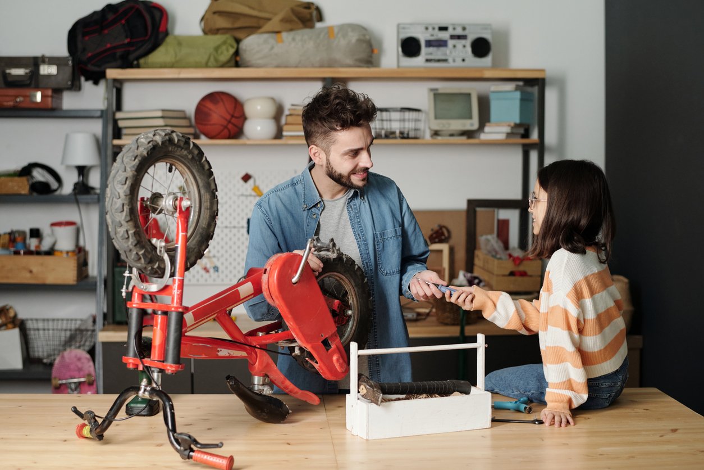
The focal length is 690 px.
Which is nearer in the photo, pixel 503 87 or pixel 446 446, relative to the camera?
pixel 446 446

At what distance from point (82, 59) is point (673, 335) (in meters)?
3.26

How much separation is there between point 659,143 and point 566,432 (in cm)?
216

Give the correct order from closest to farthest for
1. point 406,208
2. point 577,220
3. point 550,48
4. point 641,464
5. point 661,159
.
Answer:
point 641,464 → point 577,220 → point 406,208 → point 661,159 → point 550,48

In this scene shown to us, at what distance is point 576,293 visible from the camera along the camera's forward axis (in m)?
1.70

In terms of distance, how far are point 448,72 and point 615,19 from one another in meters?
1.02

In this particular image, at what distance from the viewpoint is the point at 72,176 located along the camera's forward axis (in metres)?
3.88

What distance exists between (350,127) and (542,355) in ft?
2.63

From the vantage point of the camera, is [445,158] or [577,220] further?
[445,158]

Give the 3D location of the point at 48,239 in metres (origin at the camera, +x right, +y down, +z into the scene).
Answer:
(-1.65, 0.02, 3.75)

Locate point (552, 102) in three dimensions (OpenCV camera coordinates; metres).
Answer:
(1.16, -0.77, 4.00)

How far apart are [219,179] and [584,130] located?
6.95 ft

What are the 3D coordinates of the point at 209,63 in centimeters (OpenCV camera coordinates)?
(-75, -90, 362)

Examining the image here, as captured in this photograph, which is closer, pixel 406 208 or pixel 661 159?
pixel 406 208

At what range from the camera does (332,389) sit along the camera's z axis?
6.88 feet

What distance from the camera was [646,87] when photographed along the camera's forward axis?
11.4ft

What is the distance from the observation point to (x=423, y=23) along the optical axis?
3.81 metres

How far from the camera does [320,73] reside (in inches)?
141

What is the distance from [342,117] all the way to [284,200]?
0.31 m

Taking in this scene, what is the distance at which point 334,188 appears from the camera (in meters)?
2.08

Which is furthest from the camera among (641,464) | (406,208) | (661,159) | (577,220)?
(661,159)

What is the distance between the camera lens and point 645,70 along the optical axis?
3471 millimetres

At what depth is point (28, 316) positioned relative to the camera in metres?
3.92
